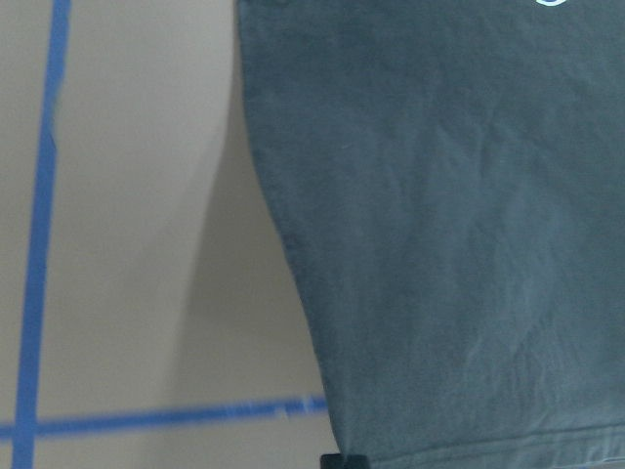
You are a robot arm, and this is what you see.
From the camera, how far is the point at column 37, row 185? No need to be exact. Looks like 25 cm.
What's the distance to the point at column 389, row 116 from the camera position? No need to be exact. 31 cm.
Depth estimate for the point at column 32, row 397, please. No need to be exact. Looks like 24 cm.
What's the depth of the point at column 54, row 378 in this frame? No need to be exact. Looks like 25 cm.
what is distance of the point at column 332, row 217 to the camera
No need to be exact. Approximately 29 cm.
